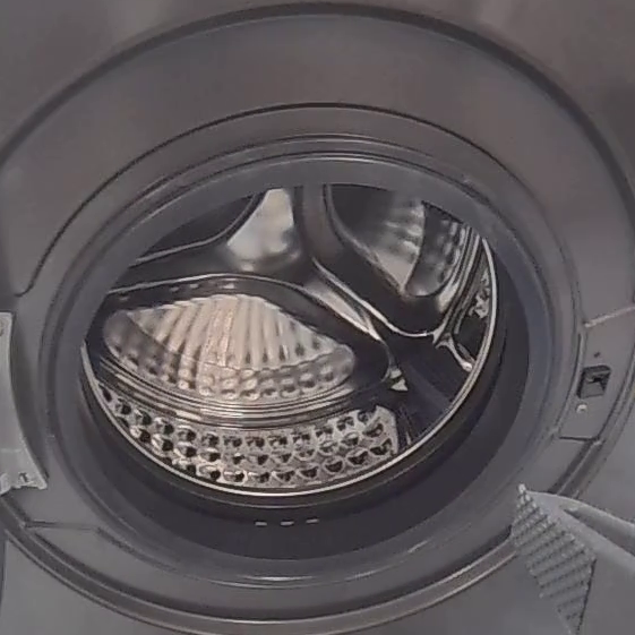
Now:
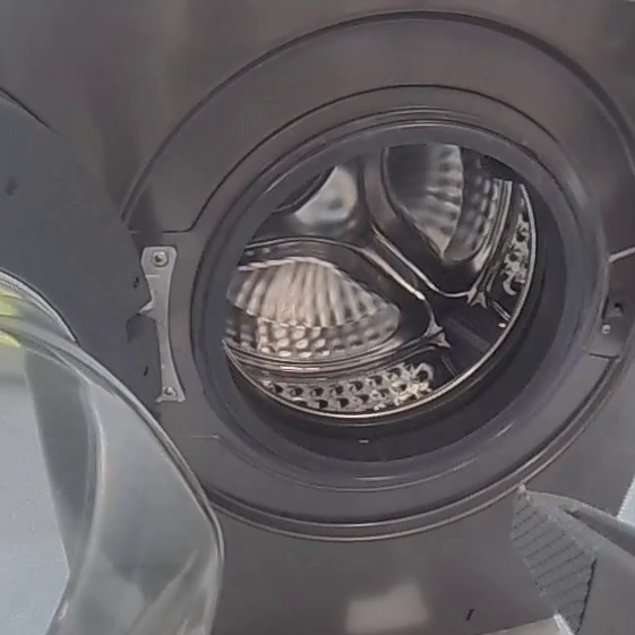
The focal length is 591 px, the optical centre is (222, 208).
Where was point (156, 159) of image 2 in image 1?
out of view
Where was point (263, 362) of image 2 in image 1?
[192, 408]
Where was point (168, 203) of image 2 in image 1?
[5, 251]
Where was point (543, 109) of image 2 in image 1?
[496, 131]
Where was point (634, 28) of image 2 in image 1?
[618, 22]
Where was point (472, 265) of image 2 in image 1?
[438, 301]
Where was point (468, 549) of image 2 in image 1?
out of view
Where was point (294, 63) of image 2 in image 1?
[143, 78]
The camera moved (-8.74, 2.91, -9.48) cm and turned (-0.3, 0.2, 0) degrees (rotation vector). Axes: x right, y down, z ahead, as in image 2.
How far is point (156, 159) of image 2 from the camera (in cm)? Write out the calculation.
In image 1: out of view, so can't triangulate
Depth by eye ≈ 39.9 cm
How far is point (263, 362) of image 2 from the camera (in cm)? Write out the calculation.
In image 1: (192, 408)
Lens distortion: too large to triangulate
Depth by eye ≈ 65.2 cm
